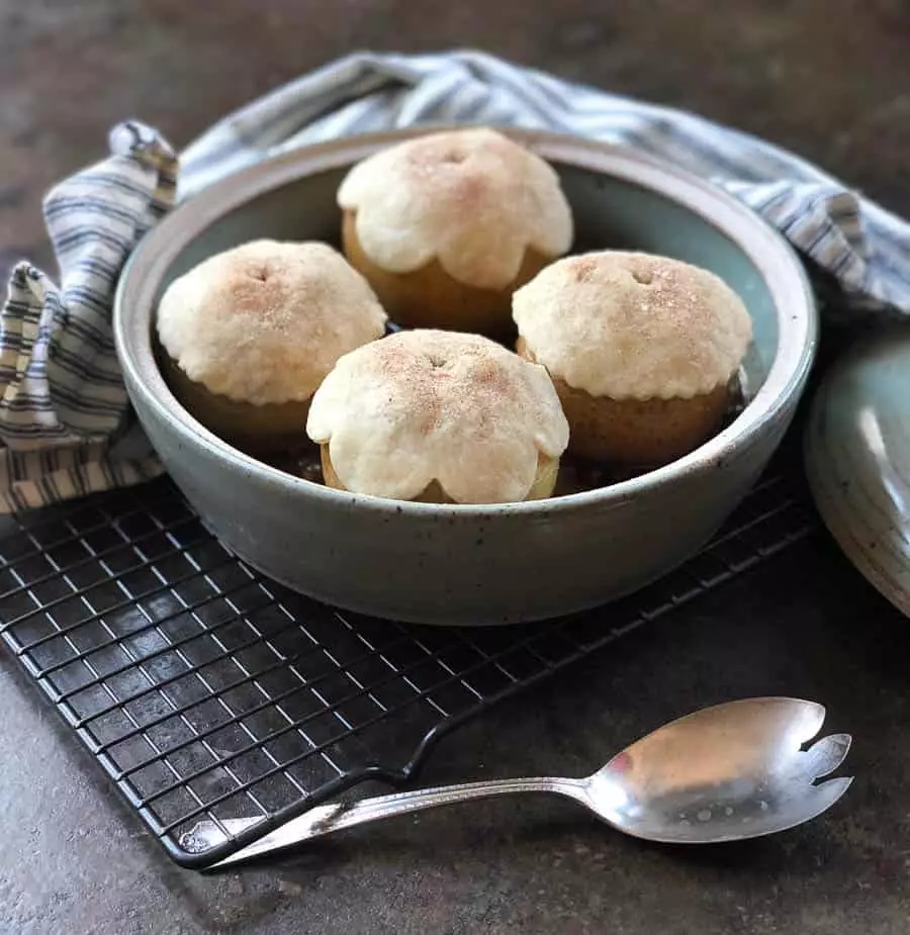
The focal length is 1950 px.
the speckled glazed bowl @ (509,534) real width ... 219 mm
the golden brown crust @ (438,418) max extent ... 83 mm
